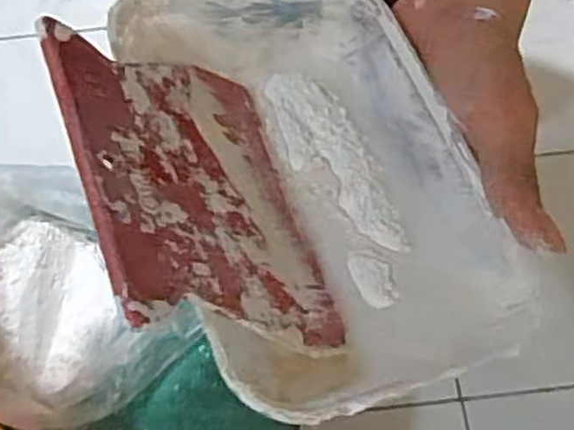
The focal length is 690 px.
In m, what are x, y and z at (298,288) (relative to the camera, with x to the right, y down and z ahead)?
(0.004, 0.025, 0.242)

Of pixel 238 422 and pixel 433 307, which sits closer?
pixel 433 307

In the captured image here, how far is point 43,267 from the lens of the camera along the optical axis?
1.783 ft

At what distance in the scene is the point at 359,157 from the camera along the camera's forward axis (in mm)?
283

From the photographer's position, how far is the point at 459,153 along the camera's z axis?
0.263 m

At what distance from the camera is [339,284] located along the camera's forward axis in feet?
0.863

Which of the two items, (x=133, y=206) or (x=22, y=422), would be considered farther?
(x=22, y=422)

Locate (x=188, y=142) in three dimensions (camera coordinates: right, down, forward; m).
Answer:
(-0.034, -0.025, 0.239)

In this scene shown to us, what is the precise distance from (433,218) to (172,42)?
0.127 m

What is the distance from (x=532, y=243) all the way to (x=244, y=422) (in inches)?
12.70

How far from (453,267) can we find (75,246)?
38.6 centimetres

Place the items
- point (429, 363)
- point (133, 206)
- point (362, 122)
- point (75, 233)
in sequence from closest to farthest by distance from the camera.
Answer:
point (133, 206), point (429, 363), point (362, 122), point (75, 233)

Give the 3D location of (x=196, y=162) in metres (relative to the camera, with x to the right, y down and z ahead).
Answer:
(-0.031, -0.018, 0.237)

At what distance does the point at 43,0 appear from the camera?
41.52 inches

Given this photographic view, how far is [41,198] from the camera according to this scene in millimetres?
542

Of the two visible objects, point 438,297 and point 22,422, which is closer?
point 438,297

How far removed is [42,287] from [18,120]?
0.503 meters

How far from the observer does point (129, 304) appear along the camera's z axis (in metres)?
0.176

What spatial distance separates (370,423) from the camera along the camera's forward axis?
702 mm

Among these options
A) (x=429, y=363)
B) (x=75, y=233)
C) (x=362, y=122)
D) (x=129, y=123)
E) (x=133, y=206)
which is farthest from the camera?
(x=75, y=233)

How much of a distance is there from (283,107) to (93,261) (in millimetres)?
324

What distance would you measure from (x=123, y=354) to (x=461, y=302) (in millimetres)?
302

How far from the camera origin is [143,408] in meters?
0.509
